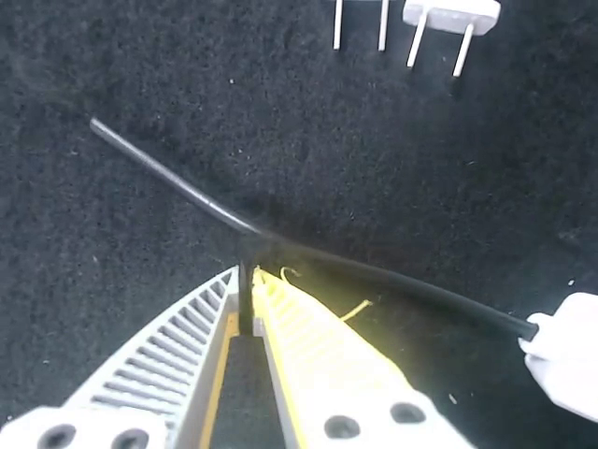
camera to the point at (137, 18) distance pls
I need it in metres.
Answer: 0.125 metres
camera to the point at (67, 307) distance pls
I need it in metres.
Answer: 0.128 metres
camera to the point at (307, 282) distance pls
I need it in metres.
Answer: 0.127 metres
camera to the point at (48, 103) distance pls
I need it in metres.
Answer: 0.127 metres
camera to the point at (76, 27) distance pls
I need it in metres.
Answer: 0.126 metres
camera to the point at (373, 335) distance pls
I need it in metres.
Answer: 0.126 metres
